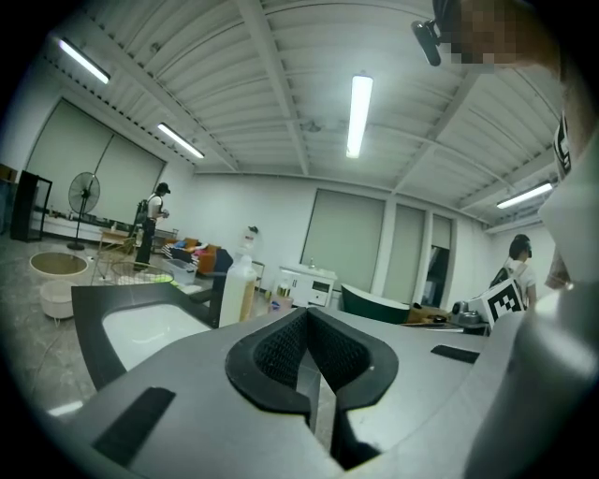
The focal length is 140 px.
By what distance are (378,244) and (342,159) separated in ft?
6.327

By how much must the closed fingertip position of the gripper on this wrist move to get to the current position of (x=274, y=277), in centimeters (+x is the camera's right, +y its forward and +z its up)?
(-63.9, 284.3, -78.5)

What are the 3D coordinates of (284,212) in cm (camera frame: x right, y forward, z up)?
(-43.2, 316.7, 58.5)

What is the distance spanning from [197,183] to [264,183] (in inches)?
93.28

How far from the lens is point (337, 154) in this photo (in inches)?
94.09

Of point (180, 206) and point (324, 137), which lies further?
point (180, 206)

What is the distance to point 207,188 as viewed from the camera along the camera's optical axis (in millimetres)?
3573

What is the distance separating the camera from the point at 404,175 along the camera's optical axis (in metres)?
2.198

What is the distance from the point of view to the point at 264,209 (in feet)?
10.596

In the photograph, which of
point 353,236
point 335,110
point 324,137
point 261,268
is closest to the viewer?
point 335,110

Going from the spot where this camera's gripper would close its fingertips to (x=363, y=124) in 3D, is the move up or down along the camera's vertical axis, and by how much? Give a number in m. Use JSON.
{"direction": "up", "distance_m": 1.342}

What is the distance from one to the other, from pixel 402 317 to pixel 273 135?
387.5cm

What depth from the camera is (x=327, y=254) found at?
117.85 inches

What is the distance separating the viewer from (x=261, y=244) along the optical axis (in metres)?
3.095

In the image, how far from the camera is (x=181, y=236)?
3461 mm

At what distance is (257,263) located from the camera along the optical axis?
8.795ft

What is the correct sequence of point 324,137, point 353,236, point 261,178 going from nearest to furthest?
point 324,137 → point 353,236 → point 261,178

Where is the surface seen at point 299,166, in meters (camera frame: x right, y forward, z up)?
(-0.117, 3.067, 1.680)

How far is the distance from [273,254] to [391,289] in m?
2.685

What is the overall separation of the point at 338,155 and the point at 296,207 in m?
1.401

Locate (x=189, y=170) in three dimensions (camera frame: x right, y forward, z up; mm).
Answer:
(-3589, 3483, 2131)

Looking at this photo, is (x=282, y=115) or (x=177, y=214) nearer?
(x=282, y=115)

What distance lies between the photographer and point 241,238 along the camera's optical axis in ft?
9.679

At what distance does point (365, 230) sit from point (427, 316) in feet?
6.675

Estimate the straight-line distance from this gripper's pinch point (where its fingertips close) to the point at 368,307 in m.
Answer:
2.367

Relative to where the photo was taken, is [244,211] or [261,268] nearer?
[261,268]

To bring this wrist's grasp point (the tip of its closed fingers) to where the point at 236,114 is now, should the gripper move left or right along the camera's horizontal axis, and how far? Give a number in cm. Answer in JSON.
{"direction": "left", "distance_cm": 111.2}
